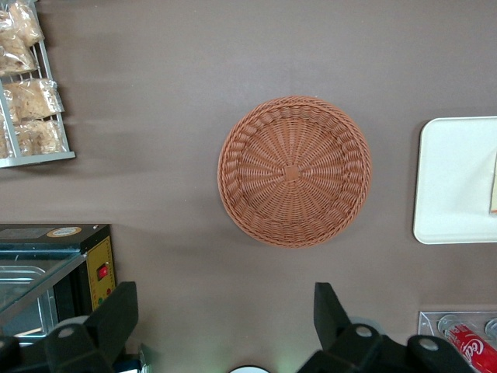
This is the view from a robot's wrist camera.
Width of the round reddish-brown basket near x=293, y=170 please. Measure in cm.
It measures about 28.8 centimeters.
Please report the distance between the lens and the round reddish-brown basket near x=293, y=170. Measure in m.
Looks like 0.610 meters.
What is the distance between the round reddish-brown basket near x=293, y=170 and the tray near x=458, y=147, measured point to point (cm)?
Around 33.9 centimeters.
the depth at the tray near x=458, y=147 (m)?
The depth is 0.608 meters.
